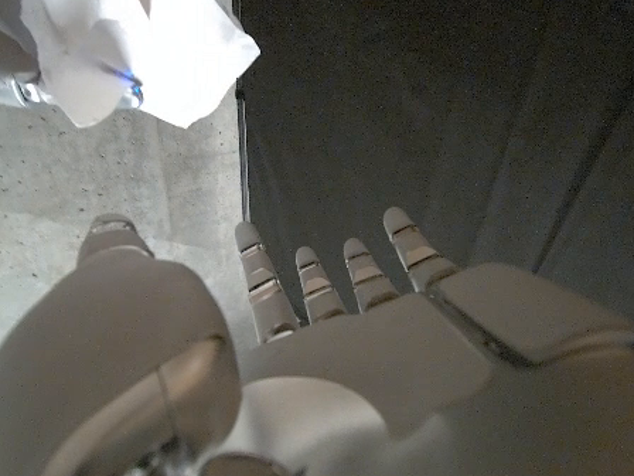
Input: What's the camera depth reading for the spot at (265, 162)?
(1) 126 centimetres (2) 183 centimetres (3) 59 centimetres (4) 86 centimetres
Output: (4) 86 centimetres
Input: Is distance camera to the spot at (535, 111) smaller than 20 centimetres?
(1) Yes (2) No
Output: (2) No
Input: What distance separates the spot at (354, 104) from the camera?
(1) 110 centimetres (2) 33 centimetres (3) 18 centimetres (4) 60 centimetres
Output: (4) 60 centimetres
